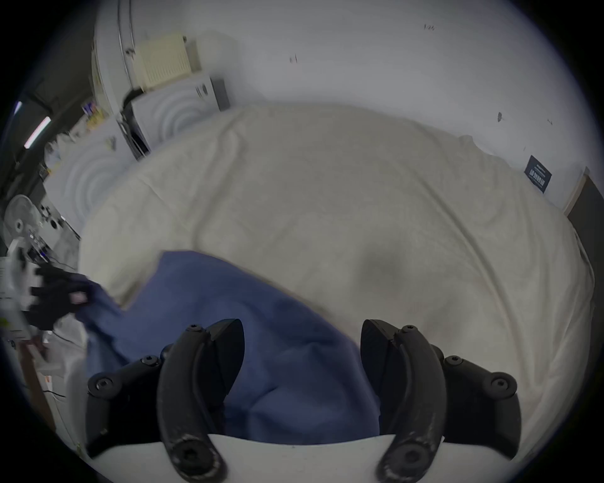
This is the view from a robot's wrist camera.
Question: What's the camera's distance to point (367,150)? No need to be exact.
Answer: 30 cm

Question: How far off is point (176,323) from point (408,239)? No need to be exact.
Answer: 28 cm

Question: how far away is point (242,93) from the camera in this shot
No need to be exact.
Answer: 90 cm

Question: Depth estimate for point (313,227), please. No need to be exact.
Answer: 20 cm

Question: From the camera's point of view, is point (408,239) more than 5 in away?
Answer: Yes

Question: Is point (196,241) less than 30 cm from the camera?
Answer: Yes

